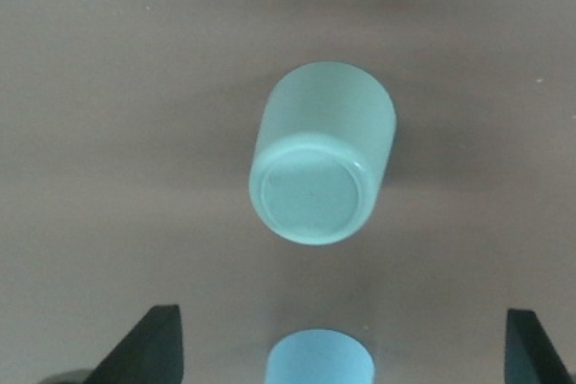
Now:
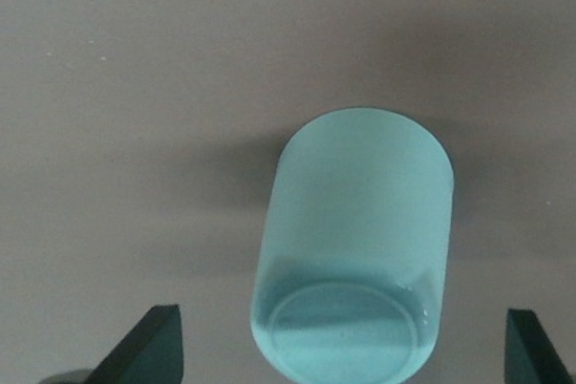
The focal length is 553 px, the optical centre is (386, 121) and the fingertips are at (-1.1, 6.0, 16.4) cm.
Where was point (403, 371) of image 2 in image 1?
[349, 225]
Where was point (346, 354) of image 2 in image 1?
[312, 205]
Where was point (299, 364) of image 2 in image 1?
[279, 214]
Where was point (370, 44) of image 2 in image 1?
[343, 16]
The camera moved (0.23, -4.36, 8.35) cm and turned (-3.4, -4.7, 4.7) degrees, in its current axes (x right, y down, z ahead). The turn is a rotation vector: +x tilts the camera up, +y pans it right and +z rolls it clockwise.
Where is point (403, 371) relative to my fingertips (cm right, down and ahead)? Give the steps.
Match in image 1: (349, 225)
Lens distortion: small
With the camera's turn undone = (349, 225) rotated by (3.4, 4.7, -4.7) degrees = (402, 192)
Disparity in y = 192 − 371 = -179 px
Pixels from centre = 192 − 121 = 71 px
Depth = (focal length × move down − pixels from centre × move ahead) ÷ disparity = (553 × (-4.36) − 71 × 8.35) ÷ (-179) = (-2411.08 − 592.85) ÷ (-179) = -3003.93 ÷ (-179) = 16.8 cm
Right of the camera = (x − centre x) × depth ÷ focal length = (403 − 386) × 16.8 ÷ 553 = 0.5 cm
Down from the camera = (y − centre y) × depth ÷ focal length = (371 − 121) × 16.8 ÷ 553 = 7.6 cm
Offset = (right, down, depth) − fingertips = (0.5, 7.6, 16.8) − (-1.1, 6.0, 16.4) = (1.6, 1.6, 0.4) cm
Between the fingers? maybe
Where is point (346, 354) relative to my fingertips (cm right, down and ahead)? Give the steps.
Match in image 1: (312, 205)
Lens distortion: small
With the camera's turn undone = (312, 205) rotated by (3.4, 4.7, -4.7) degrees = (364, 175)
Disparity in y = 175 − 354 = -179 px
Pixels from centre = 175 − 121 = 54 px
Depth = (focal length × move down − pixels from centre × move ahead) ÷ disparity = (553 × (-4.36) − 54 × 8.35) ÷ (-179) = (-2411.08 − 450.9) ÷ (-179) = -2861.98 ÷ (-179) = 16.0 cm
Right of the camera = (x − centre x) × depth ÷ focal length = (346 − 386) × 16.0 ÷ 553 = -1.2 cm
Down from the camera = (y − centre y) × depth ÷ focal length = (354 − 121) × 16.0 ÷ 553 = 6.7 cm
Offset = (right, down, depth) − fingertips = (-1.2, 6.7, 16.0) − (-1.1, 6.0, 16.4) = (-0.1, 0.7, -0.4) cm
Between the fingers? yes
